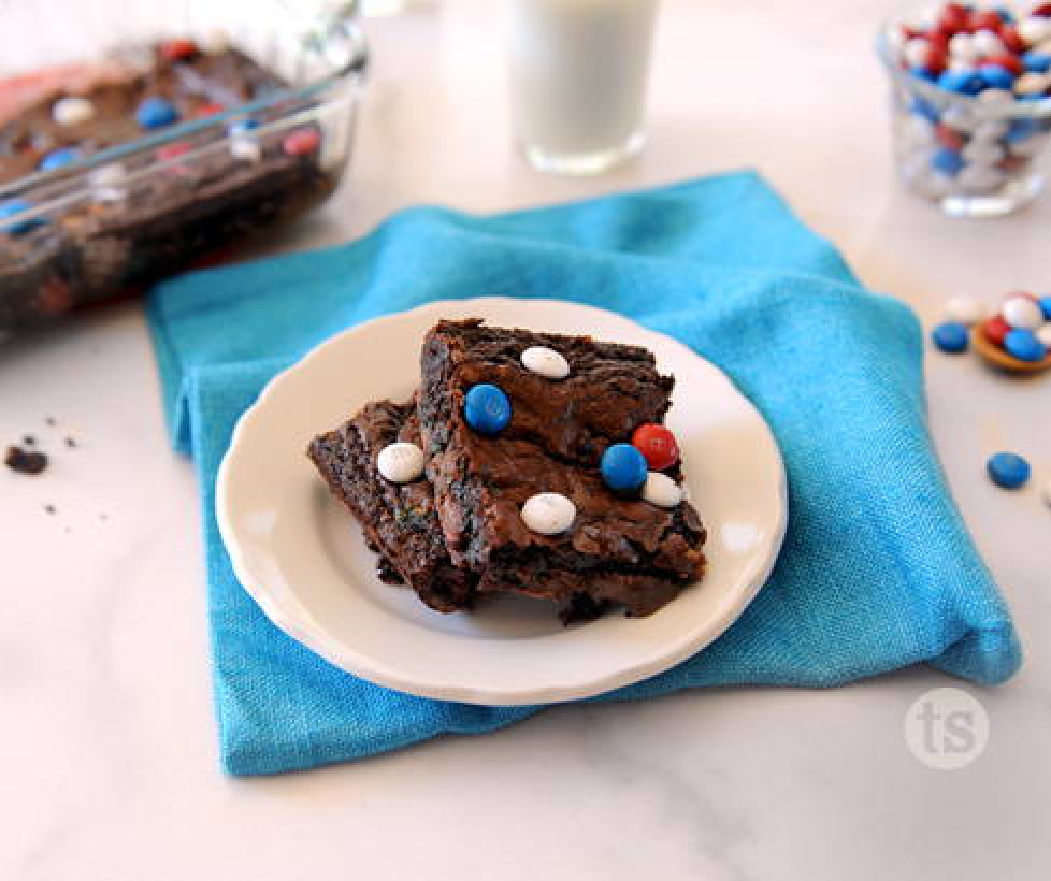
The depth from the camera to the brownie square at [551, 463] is 19.8 inches.
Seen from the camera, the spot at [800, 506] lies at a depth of 21.2 inches.
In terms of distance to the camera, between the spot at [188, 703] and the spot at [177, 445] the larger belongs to the spot at [177, 445].
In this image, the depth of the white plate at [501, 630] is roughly 19.7 inches.
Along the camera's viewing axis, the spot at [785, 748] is 19.2 inches out.
